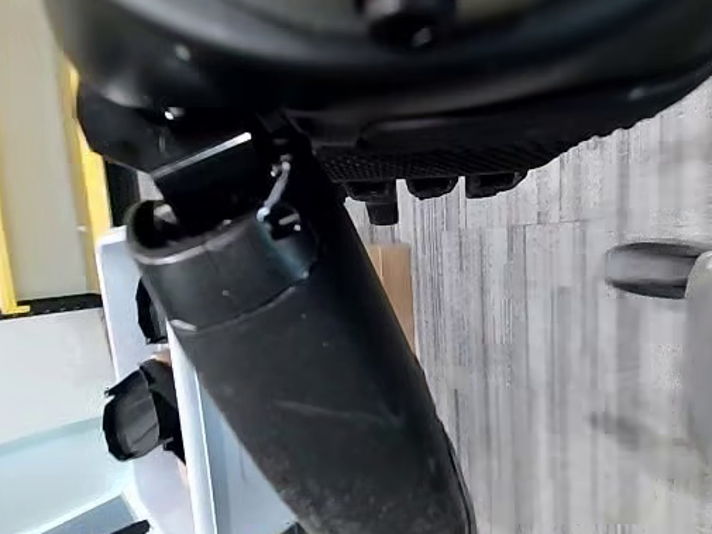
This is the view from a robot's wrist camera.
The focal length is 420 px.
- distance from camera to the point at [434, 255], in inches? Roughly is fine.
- Approx. 33 in
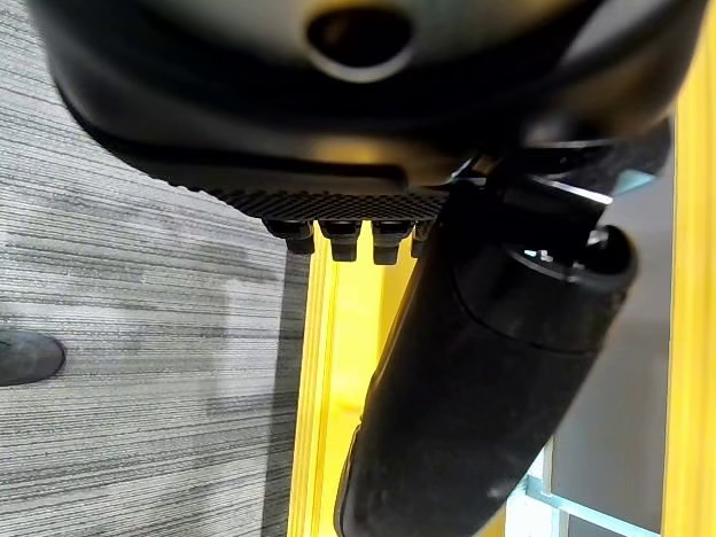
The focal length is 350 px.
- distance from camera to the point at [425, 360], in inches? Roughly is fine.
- Approx. 3 in
